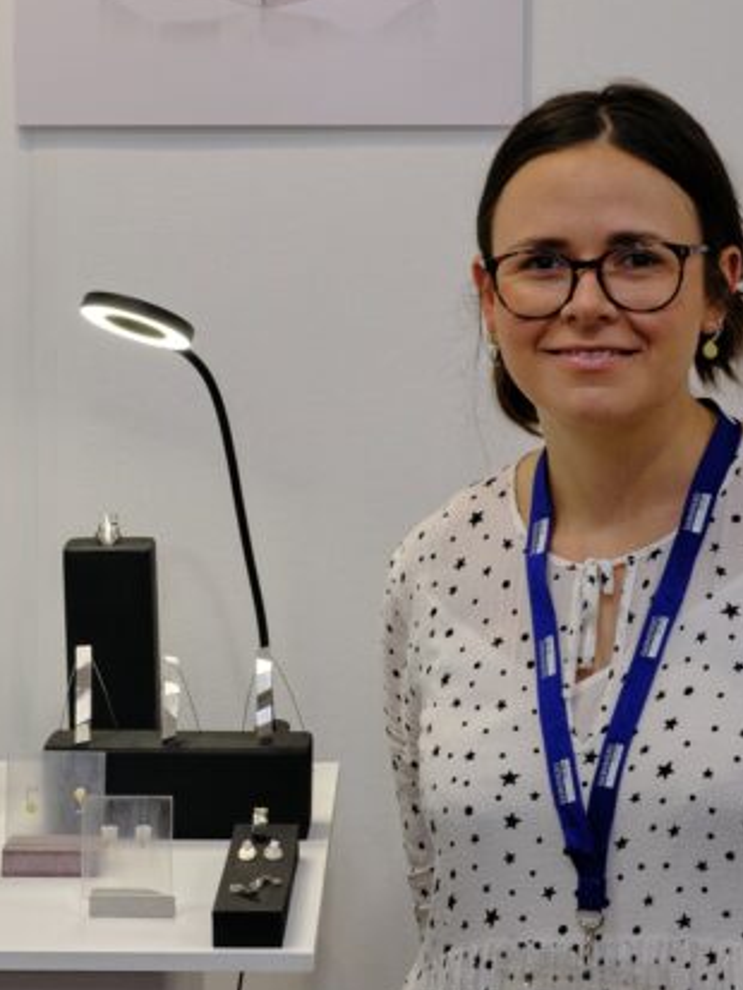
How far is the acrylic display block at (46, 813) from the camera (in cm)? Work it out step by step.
Edges: (55, 748), (54, 878)
Physical size: about 12.0 cm
Size in pixels = sqrt((55 - 54)^2 + (878 - 748)^2) = 130 px
Focal length: about 2760 px
Depth = focal length * physical size / size in pixels = 2760 * 12.0 / 130 = 254.8 cm
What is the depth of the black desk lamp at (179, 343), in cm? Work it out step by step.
Edges: (81, 297), (270, 659)
Physical size: about 40.1 cm
Size in pixels = sqrt((270 - 81)^2 + (659 - 297)^2) = 408 px
Depth = focal length * physical size / size in pixels = 2760 * 40.1 / 408 = 271.3 cm
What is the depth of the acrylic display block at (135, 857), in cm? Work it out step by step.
Edges: (131, 796), (131, 920)
Physical size: about 10.6 cm
Size in pixels = 920 - 796 = 124 px
Depth = focal length * physical size / size in pixels = 2760 * 10.6 / 124 = 235.9 cm
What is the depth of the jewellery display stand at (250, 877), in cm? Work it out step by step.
Edges: (267, 820), (243, 950)
Physical size: about 10.8 cm
Size in pixels = sqrt((267 - 243)^2 + (950 - 820)^2) = 132 px
Depth = focal length * physical size / size in pixels = 2760 * 10.8 / 132 = 225.8 cm
